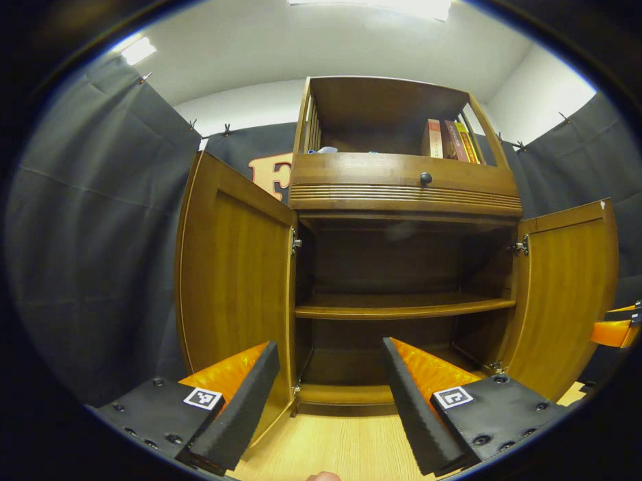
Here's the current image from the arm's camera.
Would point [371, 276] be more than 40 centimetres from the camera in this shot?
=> yes
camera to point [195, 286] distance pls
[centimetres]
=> roughly 18.1 centimetres
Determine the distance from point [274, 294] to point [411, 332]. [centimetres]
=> roughly 69.1 centimetres
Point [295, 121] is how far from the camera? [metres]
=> roughly 1.280 metres
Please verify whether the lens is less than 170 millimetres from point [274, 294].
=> no
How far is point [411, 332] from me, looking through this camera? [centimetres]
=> roughly 77.3 centimetres
